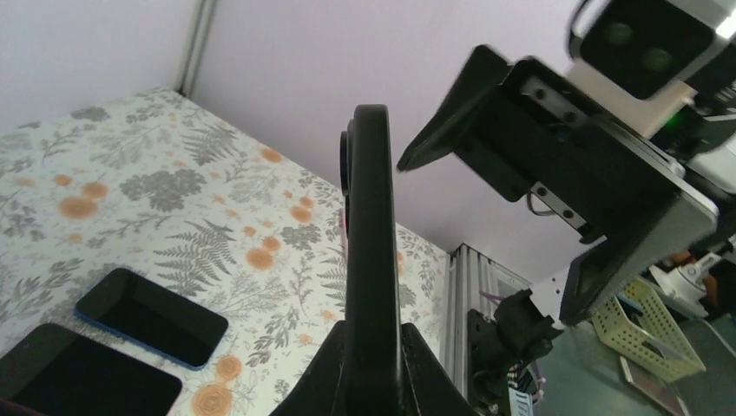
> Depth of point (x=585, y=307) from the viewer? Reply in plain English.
The camera is 14.9 centimetres from point (x=585, y=307).
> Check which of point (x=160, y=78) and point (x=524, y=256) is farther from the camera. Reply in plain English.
Point (x=524, y=256) is further.
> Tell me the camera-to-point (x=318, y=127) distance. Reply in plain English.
Somewhere near 82.3 centimetres.
